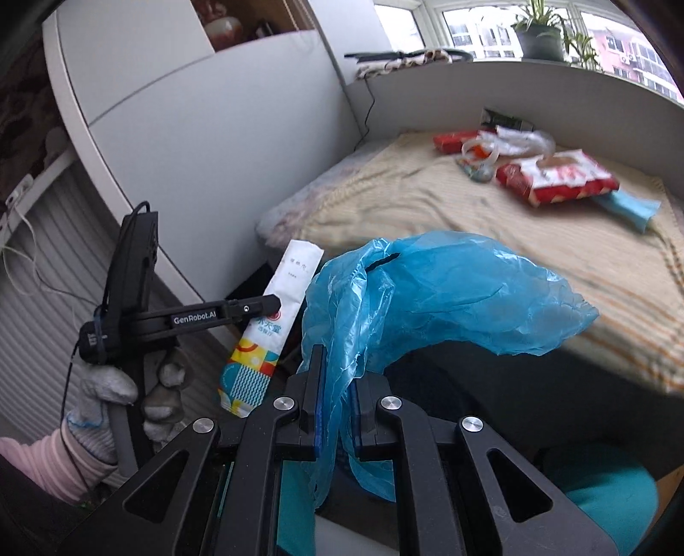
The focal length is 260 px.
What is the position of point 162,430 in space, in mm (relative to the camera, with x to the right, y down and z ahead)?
(-131, 110, 142)

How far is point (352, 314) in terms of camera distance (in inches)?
4.29

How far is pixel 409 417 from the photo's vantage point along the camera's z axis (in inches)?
2.73

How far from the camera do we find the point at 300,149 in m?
0.57

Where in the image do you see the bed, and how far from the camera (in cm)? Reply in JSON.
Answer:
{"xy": [427, 205], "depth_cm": 28.2}

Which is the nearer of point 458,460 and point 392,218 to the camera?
point 458,460

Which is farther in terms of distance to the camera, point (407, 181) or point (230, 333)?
point (230, 333)

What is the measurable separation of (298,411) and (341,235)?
10.45 inches

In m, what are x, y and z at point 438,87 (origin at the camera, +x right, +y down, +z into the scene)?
(0.219, -0.424, 0.419)

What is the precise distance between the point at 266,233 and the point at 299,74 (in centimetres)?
42.5

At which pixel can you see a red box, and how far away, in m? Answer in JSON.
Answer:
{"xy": [452, 141], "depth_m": 0.364}

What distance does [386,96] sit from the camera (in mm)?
523

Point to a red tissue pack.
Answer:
(555, 180)

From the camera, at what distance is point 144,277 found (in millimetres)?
152

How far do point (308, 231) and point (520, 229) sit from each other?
271 mm

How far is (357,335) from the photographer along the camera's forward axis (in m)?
0.10

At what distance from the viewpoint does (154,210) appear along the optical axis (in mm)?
417

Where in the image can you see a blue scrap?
(632,210)

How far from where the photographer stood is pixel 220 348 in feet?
2.11

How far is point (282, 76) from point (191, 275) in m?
0.51

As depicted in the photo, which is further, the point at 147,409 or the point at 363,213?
the point at 363,213

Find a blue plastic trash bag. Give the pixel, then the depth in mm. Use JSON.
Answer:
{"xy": [449, 291], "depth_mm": 130}
